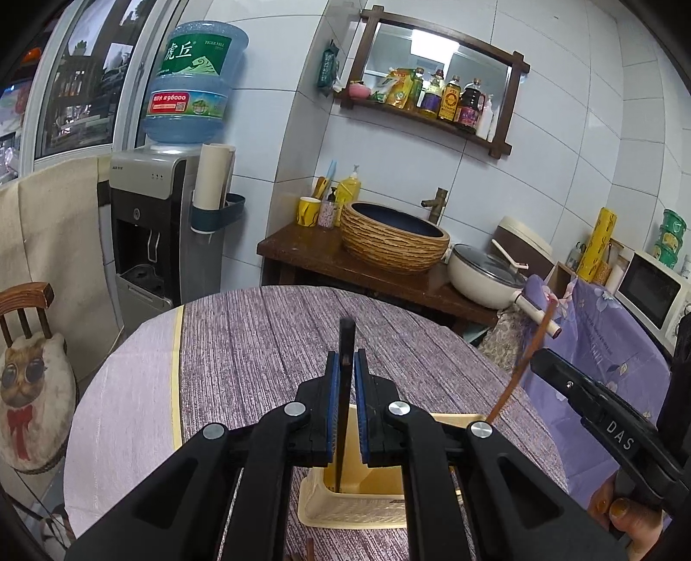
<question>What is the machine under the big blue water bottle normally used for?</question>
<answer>Dispensing drinking water.</answer>
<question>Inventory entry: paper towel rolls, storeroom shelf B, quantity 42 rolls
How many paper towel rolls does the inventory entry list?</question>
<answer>The inventory entry lists 42 rolls of paper towels.</answer>
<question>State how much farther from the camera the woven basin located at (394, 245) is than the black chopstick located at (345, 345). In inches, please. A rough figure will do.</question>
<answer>24</answer>
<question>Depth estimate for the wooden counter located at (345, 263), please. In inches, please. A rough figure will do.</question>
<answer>31</answer>
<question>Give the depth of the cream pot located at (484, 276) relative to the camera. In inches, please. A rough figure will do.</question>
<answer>27</answer>
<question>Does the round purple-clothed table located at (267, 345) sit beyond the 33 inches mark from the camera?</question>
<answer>Nope</answer>
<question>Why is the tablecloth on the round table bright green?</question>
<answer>The tablecloth isn't bright green; it is a greyish purple with a paler section at the left.</answer>
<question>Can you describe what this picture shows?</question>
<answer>A black gripper reaches over a round, cloth-covered table with a cream plastic container on it, in a white-tiled room with a water dispenser, a basin on a wooden counter, a mirror with a shelf of bottles, and a microwave.</answer>
